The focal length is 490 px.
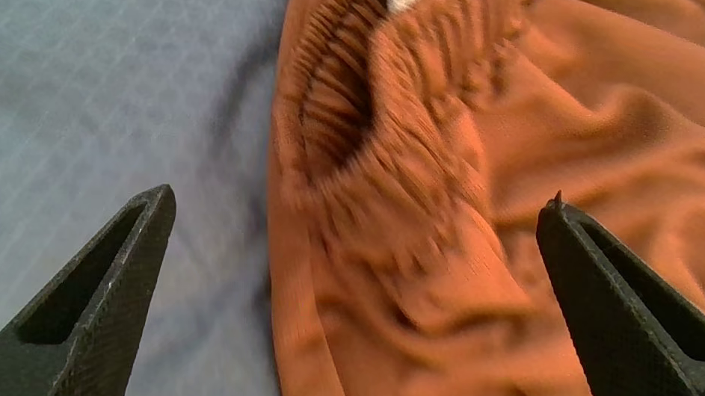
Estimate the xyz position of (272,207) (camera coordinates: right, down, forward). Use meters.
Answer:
(-0.028, 0.003, 0.163)

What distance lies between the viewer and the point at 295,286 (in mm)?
158

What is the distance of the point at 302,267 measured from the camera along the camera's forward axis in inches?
6.31

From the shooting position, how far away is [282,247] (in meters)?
0.160

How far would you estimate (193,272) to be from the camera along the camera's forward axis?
148mm

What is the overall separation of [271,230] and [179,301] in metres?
0.037

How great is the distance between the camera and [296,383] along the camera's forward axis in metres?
0.154

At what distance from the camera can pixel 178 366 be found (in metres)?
0.146

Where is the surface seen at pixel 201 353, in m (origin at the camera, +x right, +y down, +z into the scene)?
(-0.048, 0.049, 0.149)

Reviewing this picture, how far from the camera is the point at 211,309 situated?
5.91 inches

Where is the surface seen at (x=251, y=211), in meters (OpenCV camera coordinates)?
(-0.034, 0.005, 0.161)

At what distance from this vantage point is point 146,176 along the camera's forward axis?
5.78 inches

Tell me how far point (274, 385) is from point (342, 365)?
2.5cm

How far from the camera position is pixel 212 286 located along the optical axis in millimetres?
151
